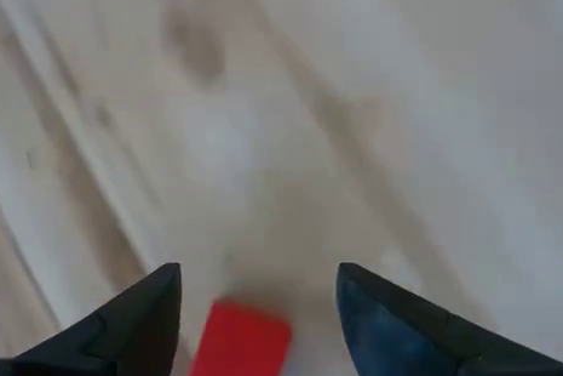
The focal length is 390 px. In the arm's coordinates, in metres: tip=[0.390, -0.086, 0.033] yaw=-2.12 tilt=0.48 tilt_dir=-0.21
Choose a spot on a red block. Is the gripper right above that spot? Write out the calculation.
Red block: at (234, 365)
Where the gripper would land: (273, 275)
Offset right in the picture ≈ -0.015 m
Offset up in the picture ≈ -0.034 m
Picture right, in the arm's axes = (cos(yaw), sin(yaw)) = (cos(-2.12), sin(-2.12)) = (-0.522, -0.853)
Picture up, in the arm's axes = (-sin(yaw), cos(yaw)) = (0.853, -0.522)
Move = offset right × picture right + offset up × picture up = -0.015 × (-0.522, -0.853) + (-0.034) × (0.853, -0.522) = (-0.021, 0.031) m
Goal = tip + move = (0.390, -0.086) + (-0.021, 0.031) = (0.369, -0.055) m
Distance to move = √((-0.021)² + 0.031²) = 0.037 m
Lined up (within 0.02 m)? 0.037 ≥ 0.02, so no
